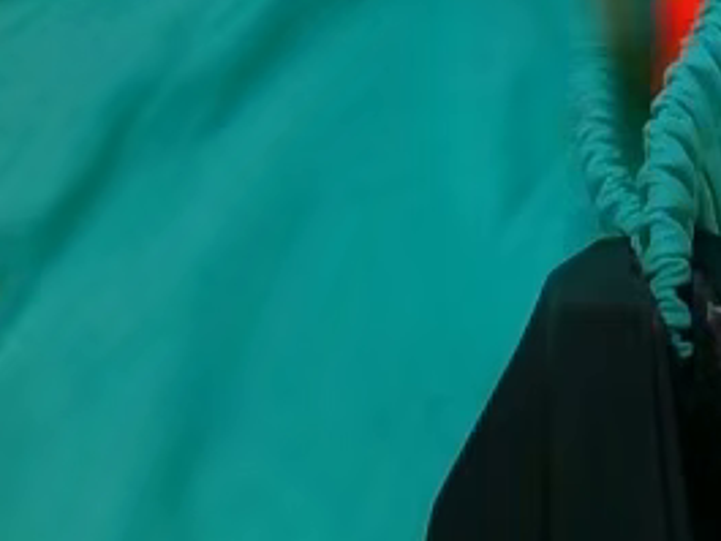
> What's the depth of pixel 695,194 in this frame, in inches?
3.6
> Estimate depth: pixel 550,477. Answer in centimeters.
6.5
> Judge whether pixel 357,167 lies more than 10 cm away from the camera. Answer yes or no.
yes
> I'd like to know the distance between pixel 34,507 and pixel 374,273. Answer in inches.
3.0
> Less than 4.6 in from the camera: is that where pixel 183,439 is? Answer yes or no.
no
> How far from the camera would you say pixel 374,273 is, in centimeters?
22.6
